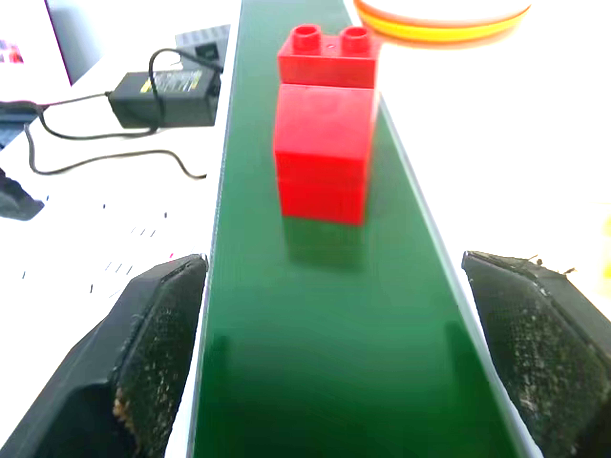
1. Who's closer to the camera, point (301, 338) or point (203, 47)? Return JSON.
{"value": "point (301, 338)"}
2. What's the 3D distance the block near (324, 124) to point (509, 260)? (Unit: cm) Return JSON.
{"value_cm": 7.6}
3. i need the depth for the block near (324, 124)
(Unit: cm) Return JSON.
{"value_cm": 13.2}
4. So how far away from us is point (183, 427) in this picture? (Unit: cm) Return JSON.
{"value_cm": 9.6}
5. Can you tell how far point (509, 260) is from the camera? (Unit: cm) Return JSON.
{"value_cm": 8.3}
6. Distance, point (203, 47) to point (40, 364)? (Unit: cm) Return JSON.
{"value_cm": 31.9}
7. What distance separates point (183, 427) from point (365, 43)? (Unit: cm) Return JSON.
{"value_cm": 12.5}
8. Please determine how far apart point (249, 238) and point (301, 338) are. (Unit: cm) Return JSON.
{"value_cm": 4.8}
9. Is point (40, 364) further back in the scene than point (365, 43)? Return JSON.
{"value": true}
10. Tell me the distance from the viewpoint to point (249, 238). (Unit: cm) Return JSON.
{"value_cm": 14.5}
